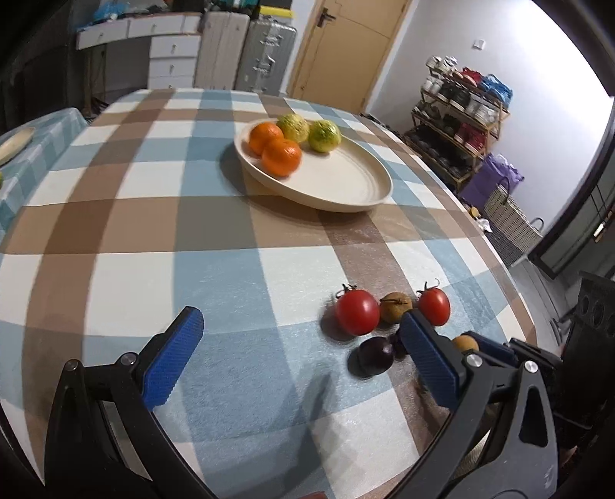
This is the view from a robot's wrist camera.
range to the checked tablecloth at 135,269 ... 5.3 inches
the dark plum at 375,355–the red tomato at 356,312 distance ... 1.3 inches
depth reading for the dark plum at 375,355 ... 5.6 inches
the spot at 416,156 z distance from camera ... 21.3 inches
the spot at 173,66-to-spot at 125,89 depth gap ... 8.1 inches
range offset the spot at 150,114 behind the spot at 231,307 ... 5.9 inches
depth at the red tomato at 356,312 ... 6.0 inches
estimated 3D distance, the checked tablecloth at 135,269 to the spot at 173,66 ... 76.0 inches
